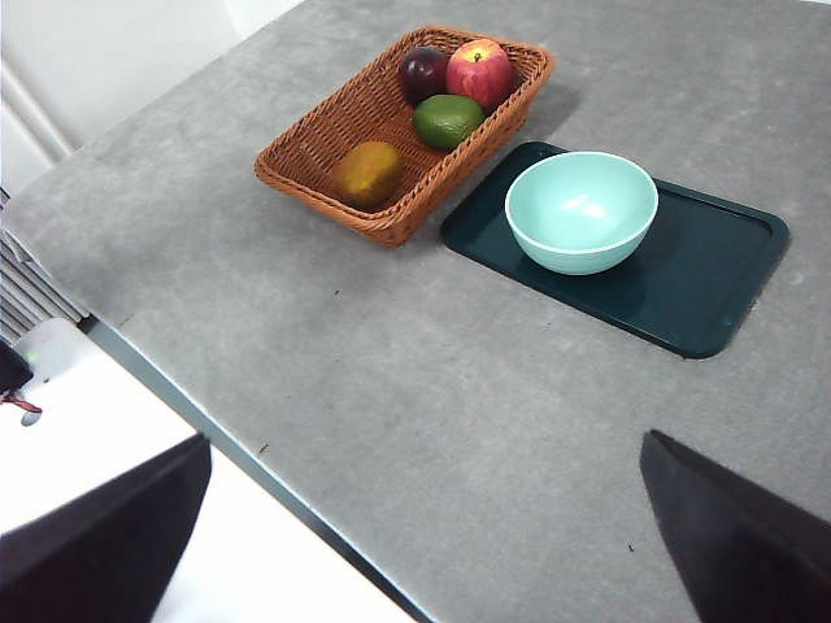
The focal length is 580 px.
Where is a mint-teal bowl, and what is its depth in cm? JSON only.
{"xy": [581, 212], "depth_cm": 53.2}
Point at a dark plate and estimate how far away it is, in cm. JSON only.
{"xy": [714, 278], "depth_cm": 47.2}
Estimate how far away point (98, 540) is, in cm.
8.7
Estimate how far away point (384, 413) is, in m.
0.46
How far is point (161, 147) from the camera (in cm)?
74.5
